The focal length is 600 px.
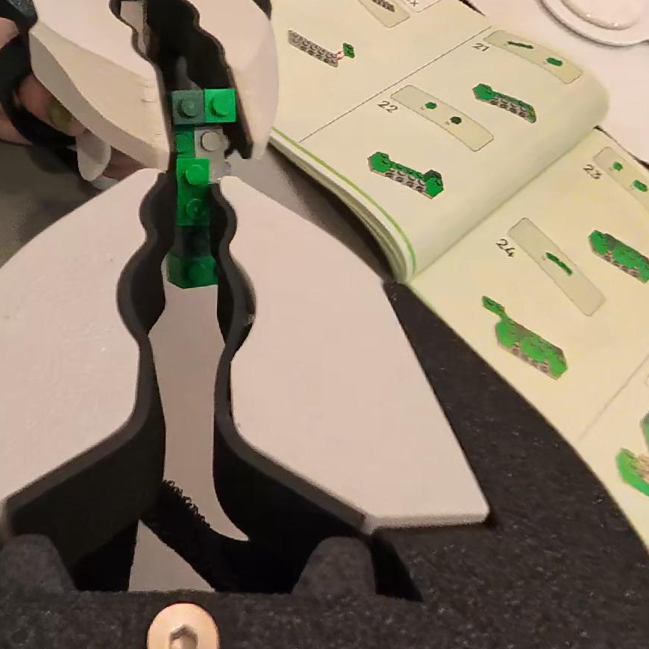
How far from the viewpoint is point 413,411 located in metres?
0.081

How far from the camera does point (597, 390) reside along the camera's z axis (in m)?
0.320

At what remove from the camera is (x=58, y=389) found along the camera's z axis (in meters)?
0.073

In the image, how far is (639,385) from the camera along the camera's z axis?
33.0 centimetres

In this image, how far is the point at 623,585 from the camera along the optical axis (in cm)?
7.0

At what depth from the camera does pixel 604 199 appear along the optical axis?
0.362 m

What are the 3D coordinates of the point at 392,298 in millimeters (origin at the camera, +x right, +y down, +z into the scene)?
(9, -5, 97)

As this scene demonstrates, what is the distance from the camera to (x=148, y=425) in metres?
0.072

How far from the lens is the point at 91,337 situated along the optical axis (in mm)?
80

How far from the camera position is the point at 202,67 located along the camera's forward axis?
15.7 centimetres
